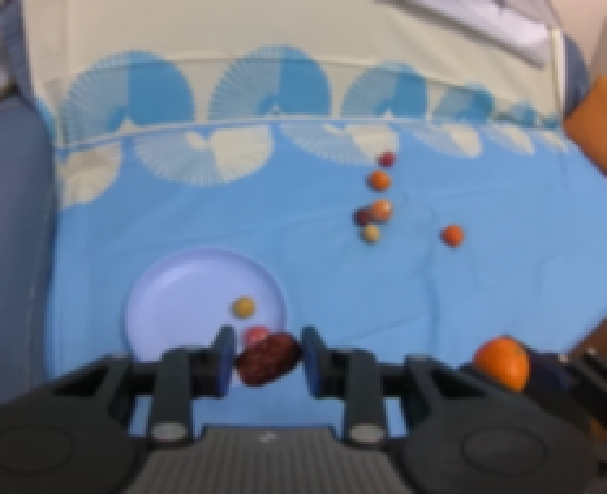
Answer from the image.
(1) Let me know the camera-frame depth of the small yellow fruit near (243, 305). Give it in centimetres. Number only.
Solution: 40.2
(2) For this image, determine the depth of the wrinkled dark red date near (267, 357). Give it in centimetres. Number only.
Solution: 13.7
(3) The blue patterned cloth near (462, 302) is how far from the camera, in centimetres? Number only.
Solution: 47.0
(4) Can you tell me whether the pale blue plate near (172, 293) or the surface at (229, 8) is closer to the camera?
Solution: pale blue plate near (172, 293)
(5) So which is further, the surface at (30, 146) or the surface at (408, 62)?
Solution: surface at (408, 62)
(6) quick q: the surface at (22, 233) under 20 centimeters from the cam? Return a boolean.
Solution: false
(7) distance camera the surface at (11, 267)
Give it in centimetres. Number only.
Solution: 28.8
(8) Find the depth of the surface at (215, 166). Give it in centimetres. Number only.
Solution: 58.6
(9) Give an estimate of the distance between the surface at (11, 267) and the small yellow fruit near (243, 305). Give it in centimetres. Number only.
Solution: 29.9
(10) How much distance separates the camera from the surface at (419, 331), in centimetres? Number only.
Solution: 43.1
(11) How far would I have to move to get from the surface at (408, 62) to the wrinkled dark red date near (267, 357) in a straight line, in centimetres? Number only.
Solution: 80.9
